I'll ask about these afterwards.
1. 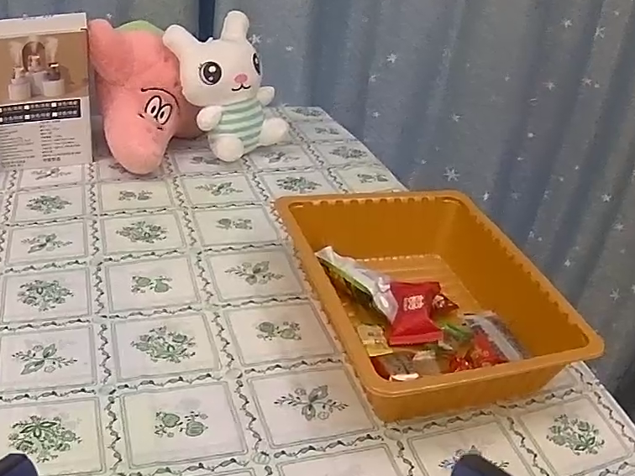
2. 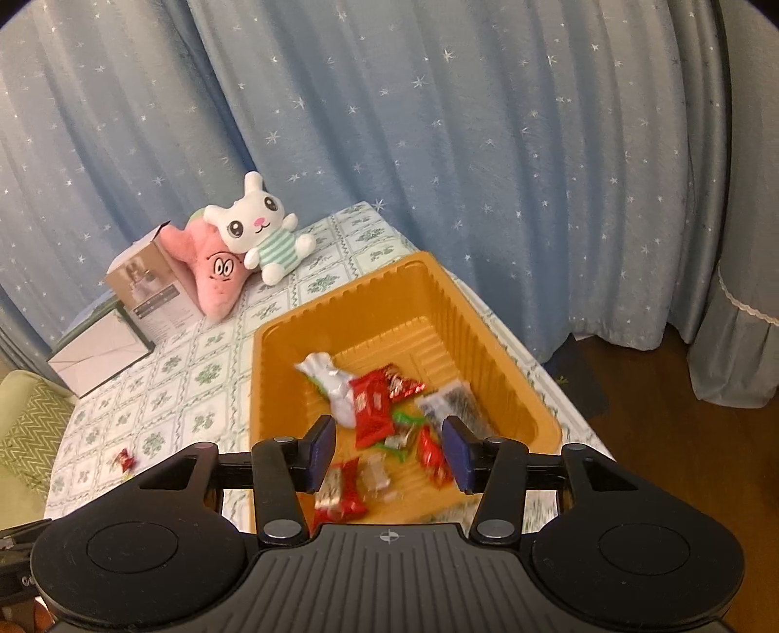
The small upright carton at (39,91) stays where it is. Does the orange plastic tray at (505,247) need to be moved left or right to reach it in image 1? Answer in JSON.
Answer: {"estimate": "left"}
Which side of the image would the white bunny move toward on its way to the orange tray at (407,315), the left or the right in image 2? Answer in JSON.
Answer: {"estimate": "right"}
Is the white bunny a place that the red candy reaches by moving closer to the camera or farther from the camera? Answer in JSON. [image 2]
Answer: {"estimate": "farther"}
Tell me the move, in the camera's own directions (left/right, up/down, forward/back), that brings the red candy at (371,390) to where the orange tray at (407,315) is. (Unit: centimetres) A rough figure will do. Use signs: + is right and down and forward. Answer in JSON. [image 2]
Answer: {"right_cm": 4, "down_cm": -7, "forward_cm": 9}
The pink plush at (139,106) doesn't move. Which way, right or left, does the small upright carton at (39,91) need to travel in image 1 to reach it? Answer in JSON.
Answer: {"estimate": "right"}
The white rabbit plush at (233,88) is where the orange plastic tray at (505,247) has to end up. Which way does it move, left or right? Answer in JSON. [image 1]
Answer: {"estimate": "left"}
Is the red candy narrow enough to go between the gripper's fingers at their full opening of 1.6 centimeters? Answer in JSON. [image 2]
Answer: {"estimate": false}
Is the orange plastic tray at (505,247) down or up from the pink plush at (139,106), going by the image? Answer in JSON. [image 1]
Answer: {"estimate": "down"}
